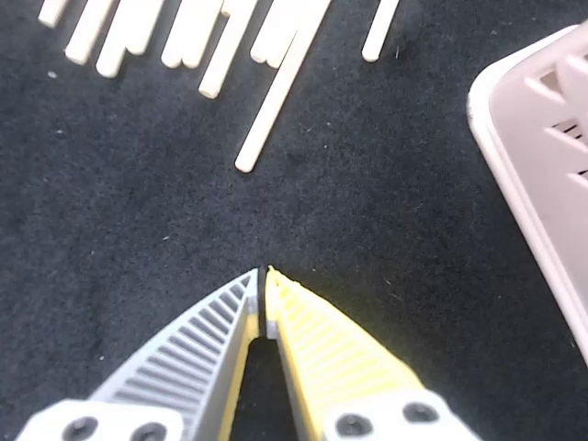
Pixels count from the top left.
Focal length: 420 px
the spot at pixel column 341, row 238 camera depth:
0.16 m.
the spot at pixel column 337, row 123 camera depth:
0.16 m.
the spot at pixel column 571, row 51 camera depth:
0.12 m.
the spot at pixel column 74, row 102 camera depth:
0.15 m.
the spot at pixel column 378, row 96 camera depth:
0.16 m.
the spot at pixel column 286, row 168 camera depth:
0.15 m.
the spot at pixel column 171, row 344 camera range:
0.10 m.
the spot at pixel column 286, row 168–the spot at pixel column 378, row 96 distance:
0.05 m.
